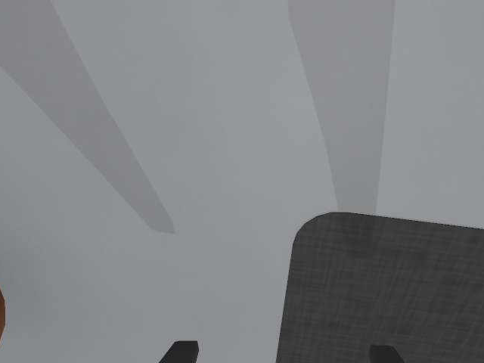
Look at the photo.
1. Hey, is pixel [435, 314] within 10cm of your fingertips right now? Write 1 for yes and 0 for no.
1
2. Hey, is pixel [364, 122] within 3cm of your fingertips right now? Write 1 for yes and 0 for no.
0
